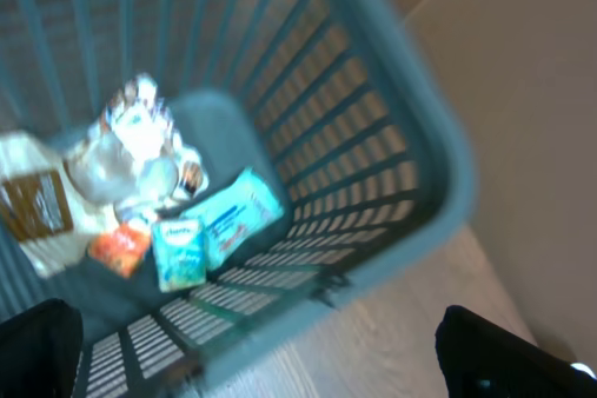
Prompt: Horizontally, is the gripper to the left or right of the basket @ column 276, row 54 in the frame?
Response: Left

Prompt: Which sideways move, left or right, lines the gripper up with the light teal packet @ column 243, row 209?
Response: Left

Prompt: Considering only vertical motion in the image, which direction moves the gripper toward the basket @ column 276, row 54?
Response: Up

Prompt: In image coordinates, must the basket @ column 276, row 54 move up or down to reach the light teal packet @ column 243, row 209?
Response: Down

